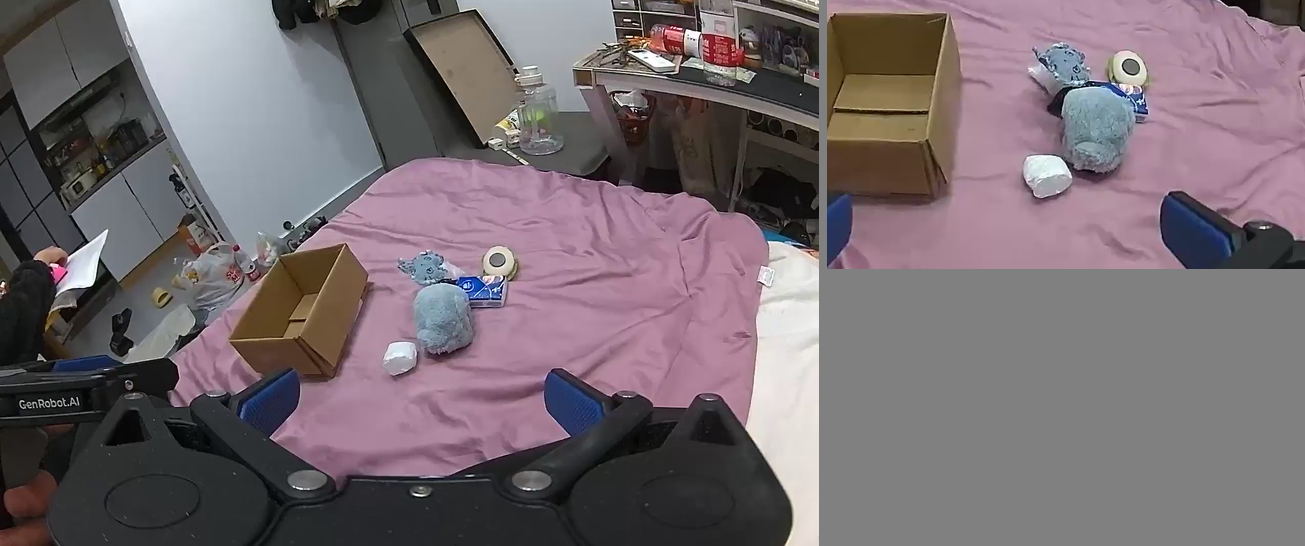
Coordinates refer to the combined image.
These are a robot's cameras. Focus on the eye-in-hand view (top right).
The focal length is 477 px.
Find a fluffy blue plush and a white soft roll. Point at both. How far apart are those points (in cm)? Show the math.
Fluffy blue plush: pixel (1096, 128), depth ~ 47.5 cm
White soft roll: pixel (1046, 175), depth ~ 45.9 cm
Difference across the image ~ 6.8 cm
Depth difference = 47.5 - 45.9 = 1.6 cm
Distance = sqrt(difference across the image**2 + depth difference**2) = sqrt(6.8**2 + 1.6**2) = 7.0 cm
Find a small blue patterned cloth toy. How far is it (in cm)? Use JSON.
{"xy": [1061, 64], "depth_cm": 53.7}
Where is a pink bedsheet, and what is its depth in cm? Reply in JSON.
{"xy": [1204, 102], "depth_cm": 60.4}
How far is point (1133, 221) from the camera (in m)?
0.449
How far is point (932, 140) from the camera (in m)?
0.434
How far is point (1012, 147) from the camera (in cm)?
53.5
